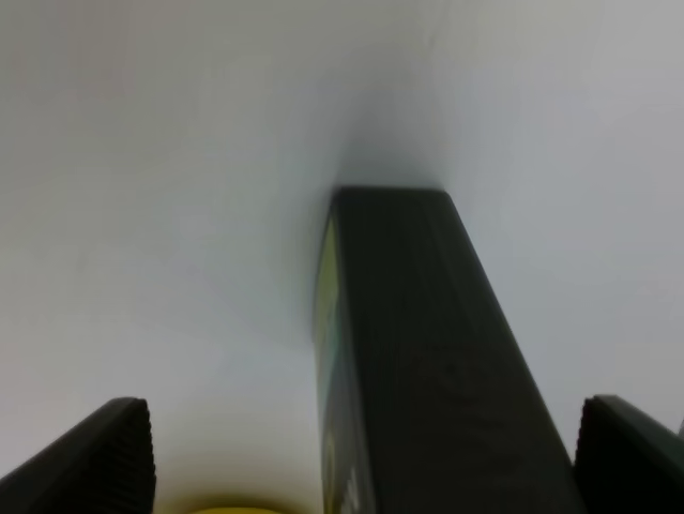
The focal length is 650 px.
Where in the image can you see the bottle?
(427, 354)

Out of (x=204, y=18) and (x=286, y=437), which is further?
(x=286, y=437)

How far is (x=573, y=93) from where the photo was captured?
0.164 m

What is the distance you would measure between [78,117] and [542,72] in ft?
0.370

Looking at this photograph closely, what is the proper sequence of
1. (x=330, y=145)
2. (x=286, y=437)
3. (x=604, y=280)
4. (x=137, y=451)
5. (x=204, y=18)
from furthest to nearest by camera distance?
(x=286, y=437)
(x=604, y=280)
(x=330, y=145)
(x=204, y=18)
(x=137, y=451)

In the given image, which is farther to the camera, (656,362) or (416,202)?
(656,362)

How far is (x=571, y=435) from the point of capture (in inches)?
9.60

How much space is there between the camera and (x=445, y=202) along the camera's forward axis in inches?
6.69

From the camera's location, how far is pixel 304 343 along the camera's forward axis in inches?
8.18

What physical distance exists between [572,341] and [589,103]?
0.085m

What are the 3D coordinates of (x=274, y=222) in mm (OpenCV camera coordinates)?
(-19, -10, 180)

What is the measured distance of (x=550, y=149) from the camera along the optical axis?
0.566 ft

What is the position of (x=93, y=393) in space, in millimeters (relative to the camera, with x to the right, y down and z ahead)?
(-81, 45, 215)

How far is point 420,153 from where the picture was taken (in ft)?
0.560

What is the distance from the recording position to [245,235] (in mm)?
182

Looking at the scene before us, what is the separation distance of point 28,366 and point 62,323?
2.2 centimetres

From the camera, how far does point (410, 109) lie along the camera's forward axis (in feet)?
0.535

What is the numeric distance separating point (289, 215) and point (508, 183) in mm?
61
